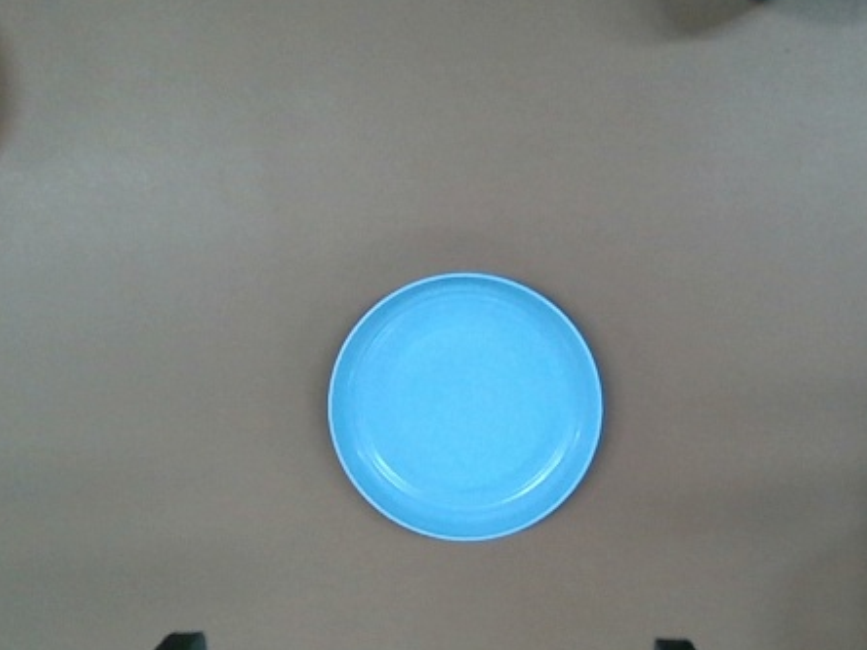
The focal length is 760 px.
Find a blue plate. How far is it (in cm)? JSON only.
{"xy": [465, 405], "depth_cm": 56.0}
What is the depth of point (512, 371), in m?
0.56
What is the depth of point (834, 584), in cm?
59.1
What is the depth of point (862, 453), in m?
0.57
